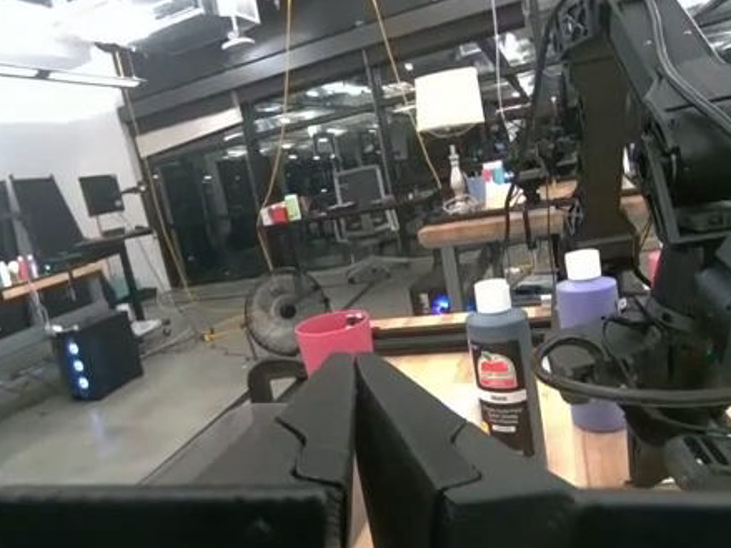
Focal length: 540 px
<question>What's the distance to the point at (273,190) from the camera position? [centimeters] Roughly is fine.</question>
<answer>507 cm</answer>
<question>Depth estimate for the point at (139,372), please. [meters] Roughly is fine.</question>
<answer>3.51 m</answer>
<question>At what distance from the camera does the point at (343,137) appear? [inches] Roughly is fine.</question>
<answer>191 in</answer>
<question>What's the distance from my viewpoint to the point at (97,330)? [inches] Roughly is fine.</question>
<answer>128 in</answer>
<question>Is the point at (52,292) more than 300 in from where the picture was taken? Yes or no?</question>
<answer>No</answer>
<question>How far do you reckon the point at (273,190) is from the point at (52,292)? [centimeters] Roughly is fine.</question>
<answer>232 cm</answer>
